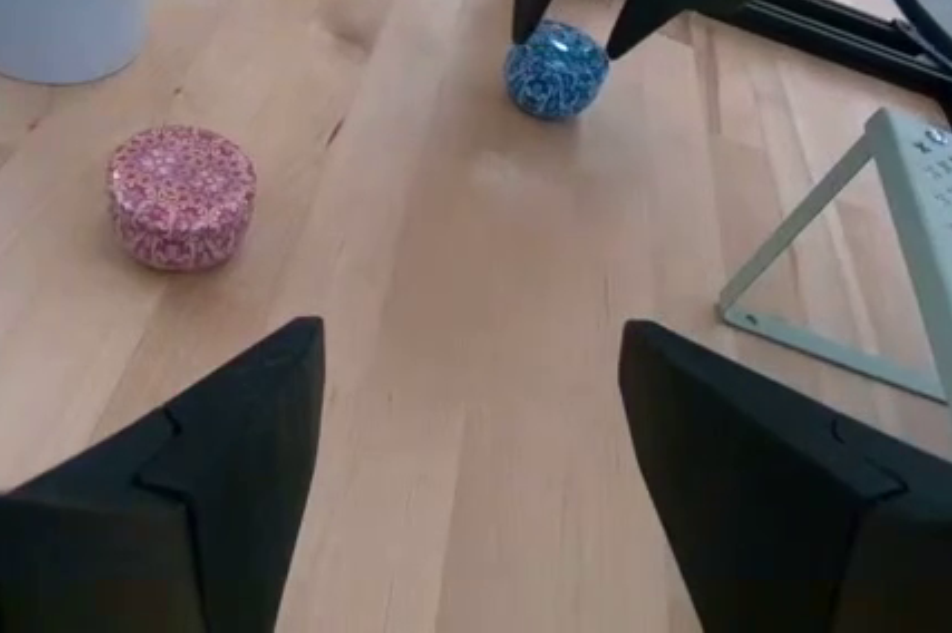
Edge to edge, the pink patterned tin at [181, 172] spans 5.6 centimetres.
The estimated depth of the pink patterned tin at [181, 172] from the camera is 30.8 centimetres.
